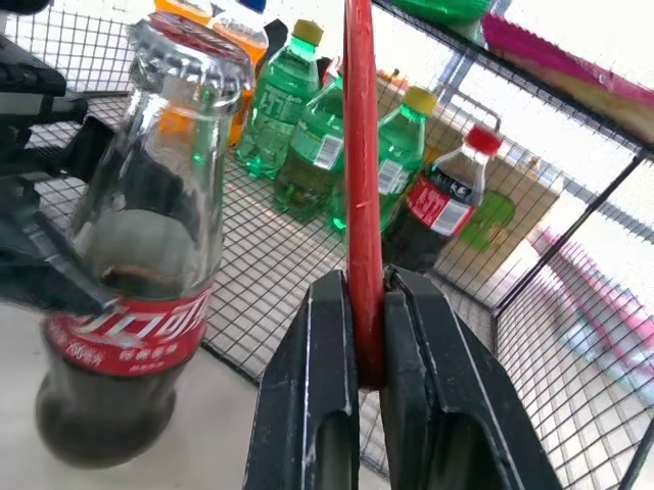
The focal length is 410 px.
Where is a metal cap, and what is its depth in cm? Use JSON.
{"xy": [176, 46], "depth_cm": 11.2}
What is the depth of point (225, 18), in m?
0.389
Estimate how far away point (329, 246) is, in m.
0.396
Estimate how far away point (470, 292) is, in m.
0.450
